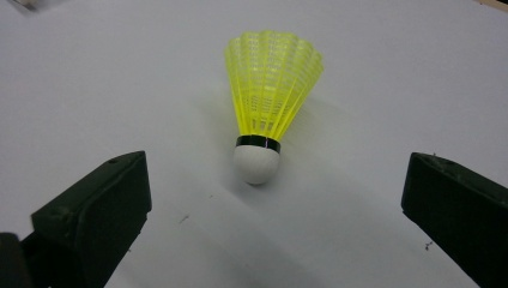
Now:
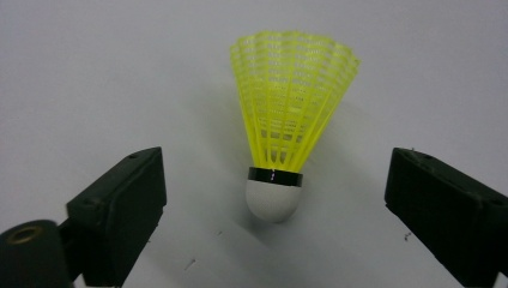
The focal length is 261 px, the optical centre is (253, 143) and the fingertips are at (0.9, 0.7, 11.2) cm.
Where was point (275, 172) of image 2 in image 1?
[256, 136]
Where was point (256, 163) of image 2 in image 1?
[242, 133]
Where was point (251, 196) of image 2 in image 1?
[236, 158]
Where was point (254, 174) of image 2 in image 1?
[240, 141]
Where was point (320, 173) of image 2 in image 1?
[300, 153]
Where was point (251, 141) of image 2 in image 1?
[238, 116]
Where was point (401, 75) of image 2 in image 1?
[373, 82]
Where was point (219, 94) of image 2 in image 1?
[218, 94]
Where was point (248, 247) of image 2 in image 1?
[234, 208]
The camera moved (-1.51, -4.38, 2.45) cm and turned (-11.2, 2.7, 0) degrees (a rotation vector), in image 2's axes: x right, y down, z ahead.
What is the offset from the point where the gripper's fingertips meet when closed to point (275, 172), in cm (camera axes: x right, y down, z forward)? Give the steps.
In image 1: (256, 136)
Lens distortion: small
Corrected for the turn = (256, 136) rotated by (11.2, -2.7, 0) degrees = (244, 84)
Parallax in y = 84 - 172 = -88 px
Pixels from centre = 84 - 143 = -59 px
Depth = (focal length * move down - pixels from centre * move ahead) / parallax = (261 * (-4.38) - (-59) * 2.45) / (-88) = (-1143.18 - (-144.55)) / (-88) = -998.63 / (-88) = 11.3 cm
Right of the camera = (x - centre x) * depth / focal length = (275 - 253) * 11.3 / 261 = 1.0 cm
Down from the camera = (y - centre y) * depth / focal length = (172 - 143) * 11.3 / 261 = 1.3 cm
From the fingertips = (right, down, depth) - fingertips = (1.0, 1.3, 11.3) - (0.9, 0.7, 11.2) = (0.1, 0.6, 0.1) cm
Would closing now pinch that exact spot? yes
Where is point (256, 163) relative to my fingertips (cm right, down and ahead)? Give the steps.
In image 1: (242, 133)
Lens distortion: small
Corrected for the turn = (242, 133) rotated by (11.2, -2.7, 0) degrees = (229, 81)
Parallax in y = 81 - 163 = -82 px
Pixels from centre = 81 - 143 = -62 px
Depth = (focal length * move down - pixels from centre * move ahead) / parallax = (261 * (-4.38) - (-62) * 2.45) / (-82) = (-1143.18 - (-151.9)) / (-82) = -991.28 / (-82) = 12.1 cm
Right of the camera = (x - centre x) * depth / focal length = (256 - 253) * 12.1 / 261 = 0.1 cm
Down from the camera = (y - centre y) * depth / focal length = (163 - 143) * 12.1 / 261 = 0.9 cm
From the fingertips = (right, down, depth) - fingertips = (0.1, 0.9, 12.1) - (0.9, 0.7, 11.2) = (-0.8, 0.2, 0.9) cm
Would closing now pinch that exact spot? maybe
